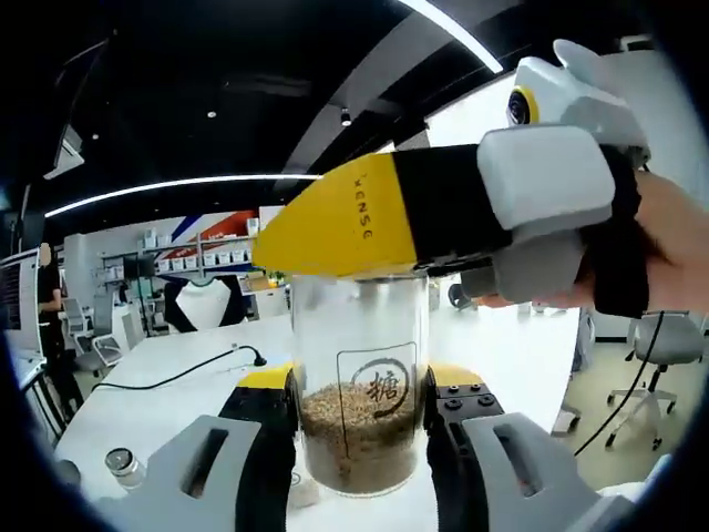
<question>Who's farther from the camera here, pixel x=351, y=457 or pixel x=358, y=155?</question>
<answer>That's pixel x=358, y=155.</answer>
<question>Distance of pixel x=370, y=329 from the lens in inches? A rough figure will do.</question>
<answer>Maybe 3 in.</answer>
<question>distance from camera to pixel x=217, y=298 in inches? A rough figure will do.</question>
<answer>That's 41 in.</answer>
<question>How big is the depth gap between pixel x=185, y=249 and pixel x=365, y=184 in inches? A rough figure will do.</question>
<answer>That's about 152 in.</answer>
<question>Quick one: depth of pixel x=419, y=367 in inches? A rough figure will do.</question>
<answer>I'd estimate 3 in.</answer>
